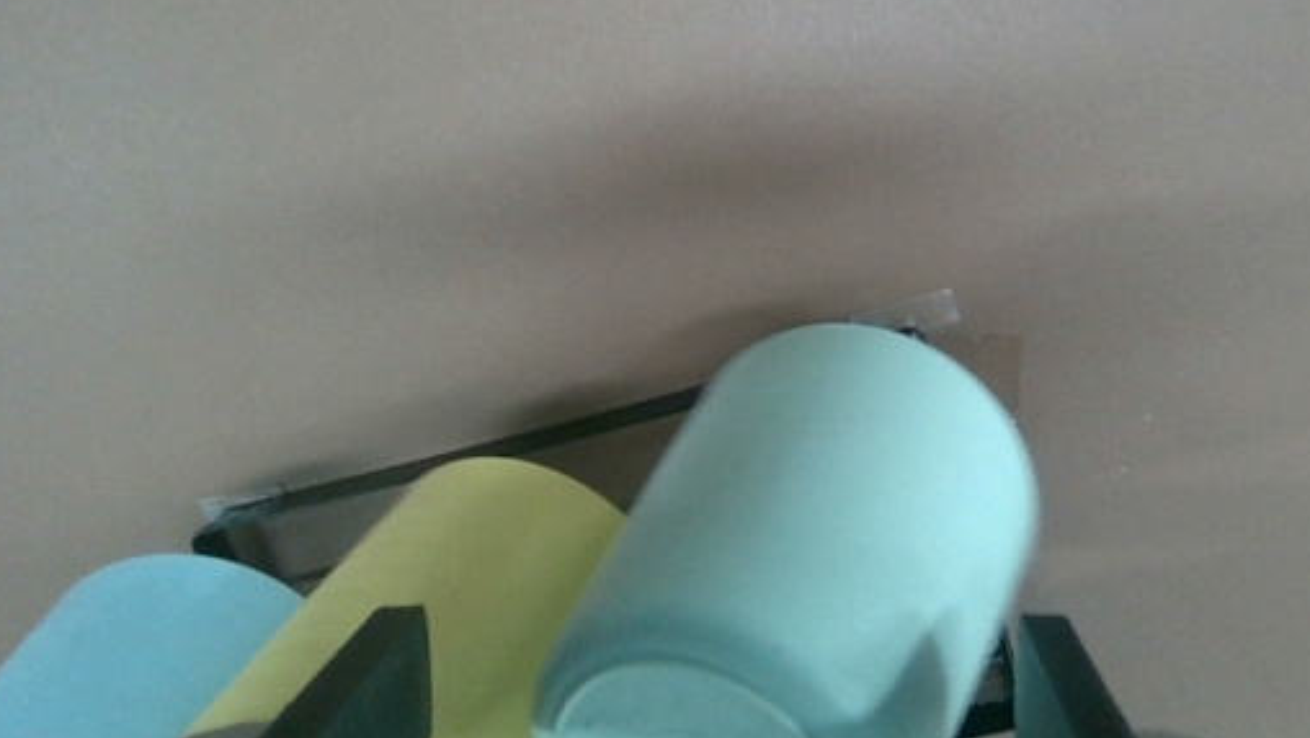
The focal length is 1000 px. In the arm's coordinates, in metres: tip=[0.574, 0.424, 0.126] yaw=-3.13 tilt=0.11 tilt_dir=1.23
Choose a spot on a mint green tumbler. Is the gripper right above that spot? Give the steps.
Mint green tumbler: pixel (795, 605)
Where the gripper would land: (732, 635)
Gap right in the image ≈ 0.011 m
Gap up in the image ≈ 0.018 m
Image right, in the arm's axes = (cos(yaw), sin(yaw)) = (cos(-3.13), sin(-3.13)) = (-1.000, -0.012)
Image up, in the arm's axes = (-sin(yaw), cos(yaw)) = (0.012, -1.000)
Move = gap right × image right + gap up × image up = 0.011 × (-1.000, -0.012) + 0.018 × (0.012, -1.000) = (-0.011, -0.018) m
Goal = tip + move = (0.574, 0.424) + (-0.011, -0.018) = (0.563, 0.406) m
Distance to move = √((-0.011)² + (-0.018)²) = 0.021 m
Lined up (within 0.02 m)? 0.021 ≥ 0.02, so no
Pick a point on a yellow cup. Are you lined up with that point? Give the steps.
Yellow cup: pixel (455, 605)
Where the gripper would land: (732, 635)
Gap right in the image ≈ -0.048 m
Gap up in the image ≈ 0.001 m
Image right, in the arm's axes = (cos(yaw), sin(yaw)) = (cos(-3.13), sin(-3.13)) = (-1.000, -0.012)
Image up, in the arm's axes = (-sin(yaw), cos(yaw)) = (0.012, -1.000)
Move = gap right × image right + gap up × image up = -0.048 × (-1.000, -0.012) + 0.001 × (0.012, -1.000) = (0.048, 0.000) m
Goal = tip + move = (0.574, 0.424) + (0.048, 0.000) = (0.622, 0.424) m
Distance to move = √(0.048² + 0.000²) = 0.048 m
Lined up (within 0.02 m)? 0.048 ≥ 0.02, so no
